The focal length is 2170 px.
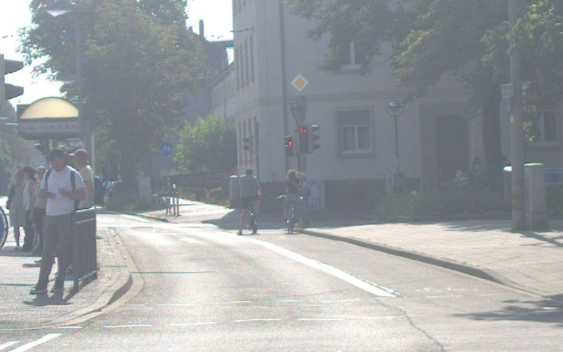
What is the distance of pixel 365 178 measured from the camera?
77572 mm

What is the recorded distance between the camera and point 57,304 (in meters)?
24.3

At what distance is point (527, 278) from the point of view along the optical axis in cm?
2982

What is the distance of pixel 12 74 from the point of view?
22.5 meters

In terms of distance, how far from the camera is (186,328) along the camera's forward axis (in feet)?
69.0

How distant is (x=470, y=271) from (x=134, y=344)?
13.5 m

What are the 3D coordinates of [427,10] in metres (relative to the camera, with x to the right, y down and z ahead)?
(4.67, -5.27, 69.94)

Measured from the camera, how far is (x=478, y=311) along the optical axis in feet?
77.0

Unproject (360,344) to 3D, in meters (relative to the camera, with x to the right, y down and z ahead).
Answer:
(0.68, 1.45, 18.78)

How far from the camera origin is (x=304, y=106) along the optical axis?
78042mm

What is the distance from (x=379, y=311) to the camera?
23.9m

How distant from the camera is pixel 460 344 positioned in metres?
18.6

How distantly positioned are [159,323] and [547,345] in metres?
4.75

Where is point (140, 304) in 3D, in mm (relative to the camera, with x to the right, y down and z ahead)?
(-1642, 1486, 25233)
